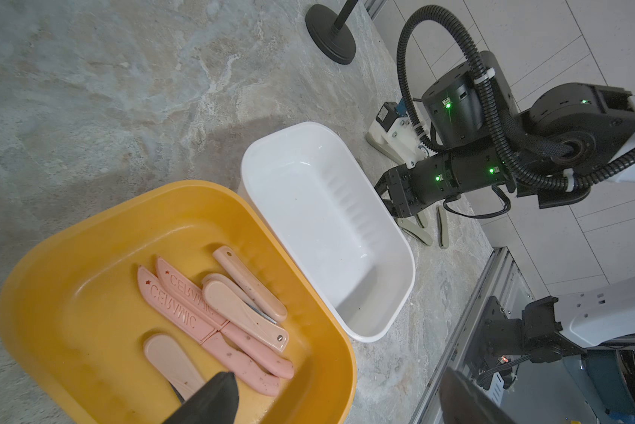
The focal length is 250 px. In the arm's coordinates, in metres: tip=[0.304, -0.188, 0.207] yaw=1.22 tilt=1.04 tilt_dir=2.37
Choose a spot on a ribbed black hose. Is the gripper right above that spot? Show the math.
Ribbed black hose: at (551, 183)
Where the gripper would land: (226, 366)
Error right in the picture ≈ 0.211 m
Error up in the picture ≈ 0.144 m
Picture right, in the arm's axes = (cos(yaw), sin(yaw)) = (cos(1.22), sin(1.22)) = (0.344, 0.939)
Picture up, in the arm's axes = (-sin(yaw), cos(yaw)) = (-0.939, 0.344)
Move = error right × picture right + error up × picture up = 0.211 × (0.344, 0.939) + 0.144 × (-0.939, 0.344) = (-0.063, 0.248) m
New position = tip + move = (0.304, -0.188) + (-0.063, 0.248) = (0.241, 0.060) m
Length of the move = √((-0.063)² + 0.248²) = 0.256 m
Lined up (within 0.02 m)? 0.256 ≥ 0.02, so no
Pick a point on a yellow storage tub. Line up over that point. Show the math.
Yellow storage tub: at (76, 318)
Where the gripper would land: (226, 366)
Error right in the picture ≈ -0.114 m
Error up in the picture ≈ 0.032 m
Picture right, in the arm's axes = (cos(yaw), sin(yaw)) = (cos(1.22), sin(1.22)) = (0.344, 0.939)
Picture up, in the arm's axes = (-sin(yaw), cos(yaw)) = (-0.939, 0.344)
Move = error right × picture right + error up × picture up = -0.114 × (0.344, 0.939) + 0.032 × (-0.939, 0.344) = (-0.069, -0.096) m
New position = tip + move = (0.304, -0.188) + (-0.069, -0.096) = (0.235, -0.284) m
Length of the move = √((-0.069)² + (-0.096)²) = 0.118 m
Already lined up (within 0.02 m)? 0.118 ≥ 0.02, so no
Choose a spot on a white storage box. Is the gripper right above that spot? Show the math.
White storage box: at (306, 187)
Where the gripper would land: (226, 366)
Error right in the picture ≈ 0.065 m
Error up in the picture ≈ 0.210 m
Picture right, in the arm's axes = (cos(yaw), sin(yaw)) = (cos(1.22), sin(1.22)) = (0.344, 0.939)
Picture up, in the arm's axes = (-sin(yaw), cos(yaw)) = (-0.939, 0.344)
Move = error right × picture right + error up × picture up = 0.065 × (0.344, 0.939) + 0.210 × (-0.939, 0.344) = (-0.175, 0.133) m
New position = tip + move = (0.304, -0.188) + (-0.175, 0.133) = (0.129, -0.055) m
Length of the move = √((-0.175)² + 0.133²) = 0.220 m
Lined up (within 0.02 m)? 0.220 ≥ 0.02, so no
